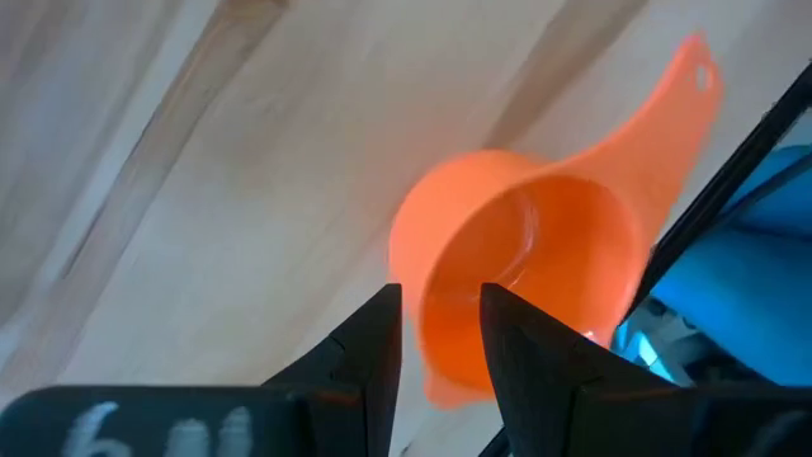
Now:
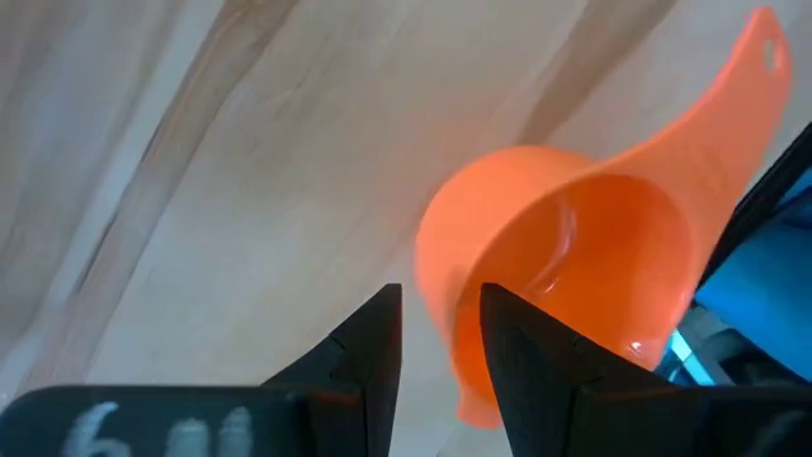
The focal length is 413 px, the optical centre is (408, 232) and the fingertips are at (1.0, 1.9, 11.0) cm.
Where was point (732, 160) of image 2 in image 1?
[669, 167]
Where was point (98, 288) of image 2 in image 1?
[84, 276]
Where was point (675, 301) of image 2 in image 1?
[624, 290]
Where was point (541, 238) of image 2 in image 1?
[504, 233]
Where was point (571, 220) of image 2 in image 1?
[533, 217]
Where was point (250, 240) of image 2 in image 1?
[233, 233]
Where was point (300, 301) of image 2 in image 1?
[279, 293]
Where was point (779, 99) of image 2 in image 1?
[710, 113]
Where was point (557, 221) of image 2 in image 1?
[520, 218]
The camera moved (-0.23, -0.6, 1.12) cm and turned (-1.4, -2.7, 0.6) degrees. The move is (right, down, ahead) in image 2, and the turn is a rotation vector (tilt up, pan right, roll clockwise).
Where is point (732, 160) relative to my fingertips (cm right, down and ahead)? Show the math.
Match in image 1: (669, 167)
Lens distortion: small
With the camera's turn undone = (669, 167) rotated by (1.4, 2.7, -0.6) degrees = (698, 151)
Parallax in x = 698 − 732 = -34 px
Pixels from centre = 698 − 408 = 290 px
Depth = (focal length × move right − pixels from centre × move ahead) ÷ parallax = (413 × (-0.23) − 290 × 1.12) ÷ (-34) = (-94.99 − 324.8) ÷ (-34) = -419.79 ÷ (-34) = 12.3 cm
Right of the camera ≈ 9.8 cm
Down from the camera ≈ -2.2 cm
Offset = (right, down, depth) − fingertips = (9.8, -2.2, 12.3) − (1.0, 1.9, 11.0) = (8.8, -4.1, 1.3) cm
If I closed now, would that point be between the fingertips? no
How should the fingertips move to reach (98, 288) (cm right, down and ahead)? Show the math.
Match in image 1: (84, 276)
Lens distortion: small
With the camera's turn undone = (84, 276) rotated by (1.4, 2.7, -0.6) degrees = (115, 268)
Parallax in y = 268 − 288 = -20 px
Pixels from centre = 268 − 232 = 36 px
Depth = (focal length × move down − pixels from centre × move ahead) ÷ parallax = (413 × (-0.6) − 36 × 1.12) ÷ (-20) = (-247.8 − 40.32) ÷ (-20) = -288.12 ÷ (-20) = 14.4 cm
Right of the camera ≈ -11.0 cm
Down from the camera ≈ 2.0 cm
Offset = (right, down, depth) − fingertips = (-11.0, 2.0, 14.4) − (1.0, 1.9, 11.0) = (-12.0, 0.1, 3.4) cm
If I closed now, would that point be between the fingertips? no
